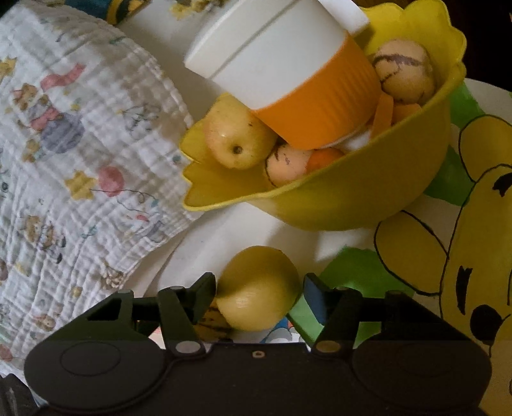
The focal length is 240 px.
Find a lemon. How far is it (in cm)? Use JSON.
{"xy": [260, 285], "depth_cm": 14.2}
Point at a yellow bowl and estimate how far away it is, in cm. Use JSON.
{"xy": [377, 179], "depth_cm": 8.7}
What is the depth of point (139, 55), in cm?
14.7
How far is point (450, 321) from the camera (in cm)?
9.2
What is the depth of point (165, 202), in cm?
20.8
